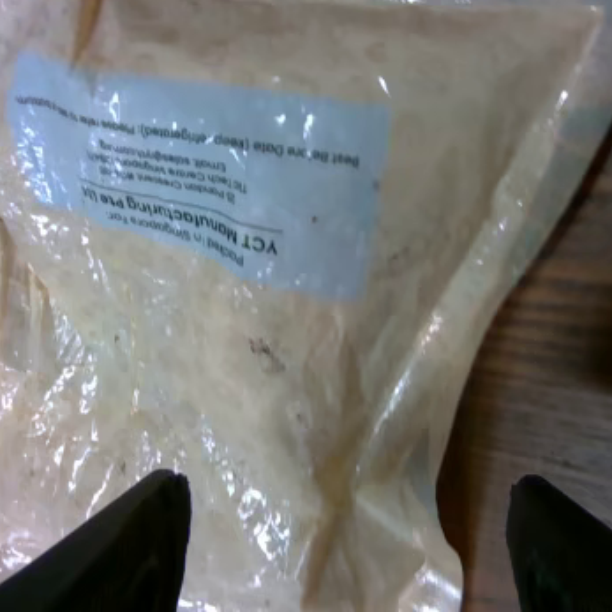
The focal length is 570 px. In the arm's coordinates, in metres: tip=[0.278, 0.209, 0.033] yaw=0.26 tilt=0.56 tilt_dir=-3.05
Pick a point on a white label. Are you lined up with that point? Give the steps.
White label: at (228, 170)
Where the gripper would land: (445, 399)
Gap right in the picture ~ -0.033 m
Gap up in the picture ~ 0.050 m
Picture right, in the arm's axes = (cos(yaw), sin(yaw)) = (cos(0.26), sin(0.26)) = (0.966, 0.257)
Picture up, in the arm's axes = (-sin(yaw), cos(yaw)) = (-0.257, 0.966)
Move = gap right * picture right + gap up * picture up = -0.033 * (0.966, 0.257) + 0.050 * (-0.257, 0.966) = (-0.045, 0.040) m
Goal = tip + move = (0.278, 0.209) + (-0.045, 0.040) = (0.233, 0.249) m
Length of the move = sqrt((-0.045)**2 + 0.040**2) = 0.060 m
Lined up (within 0.02 m)? 0.060 >= 0.02, so no
